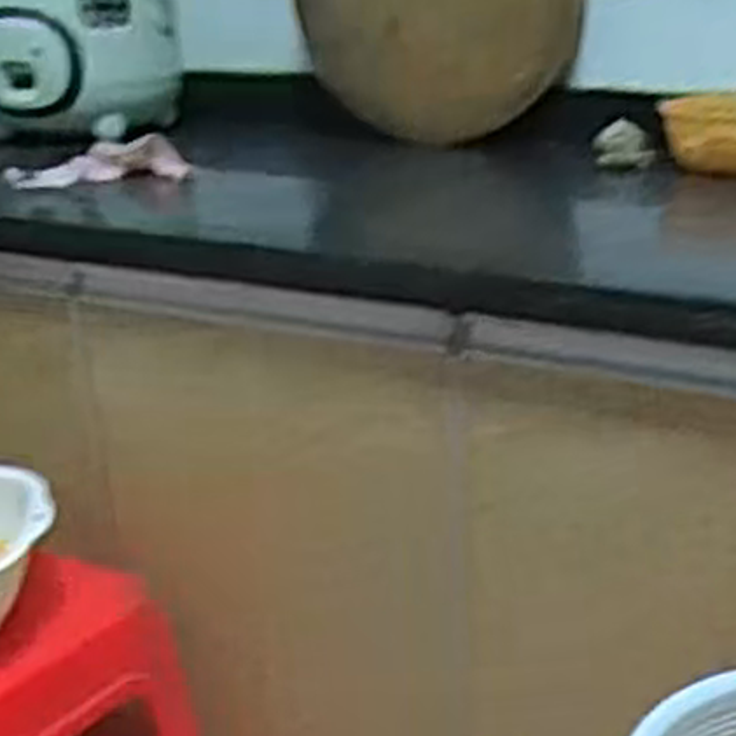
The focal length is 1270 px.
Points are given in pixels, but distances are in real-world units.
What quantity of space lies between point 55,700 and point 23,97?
75.2 cm

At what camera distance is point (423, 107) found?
1538 mm

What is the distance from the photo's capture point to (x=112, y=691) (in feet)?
3.708

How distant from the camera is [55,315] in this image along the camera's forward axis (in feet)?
4.096

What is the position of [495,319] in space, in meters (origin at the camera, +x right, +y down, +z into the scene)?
(0.101, -0.038, 1.009)

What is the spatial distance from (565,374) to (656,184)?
1.440ft

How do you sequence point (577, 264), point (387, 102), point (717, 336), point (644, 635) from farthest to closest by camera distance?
point (387, 102) → point (577, 264) → point (644, 635) → point (717, 336)

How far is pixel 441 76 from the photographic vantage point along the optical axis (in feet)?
4.954

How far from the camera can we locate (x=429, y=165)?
1.588 meters

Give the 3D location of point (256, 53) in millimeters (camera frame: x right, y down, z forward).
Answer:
(-140, -399, 1705)

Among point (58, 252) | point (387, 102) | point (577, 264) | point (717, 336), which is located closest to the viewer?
point (717, 336)

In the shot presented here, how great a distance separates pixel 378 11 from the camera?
4.946 feet

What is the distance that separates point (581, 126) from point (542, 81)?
7.0 centimetres

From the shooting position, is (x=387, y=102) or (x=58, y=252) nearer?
(x=58, y=252)

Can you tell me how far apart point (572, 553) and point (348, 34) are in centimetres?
74.0

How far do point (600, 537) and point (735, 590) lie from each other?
0.389ft

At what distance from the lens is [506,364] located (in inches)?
40.31

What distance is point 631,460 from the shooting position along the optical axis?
3.273 ft

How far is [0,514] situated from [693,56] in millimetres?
876

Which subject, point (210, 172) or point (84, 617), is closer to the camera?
point (84, 617)

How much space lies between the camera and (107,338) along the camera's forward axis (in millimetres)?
1233

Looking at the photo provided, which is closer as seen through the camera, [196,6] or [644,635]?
[644,635]

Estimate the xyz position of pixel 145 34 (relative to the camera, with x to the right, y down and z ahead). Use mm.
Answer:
(-257, -386, 1570)
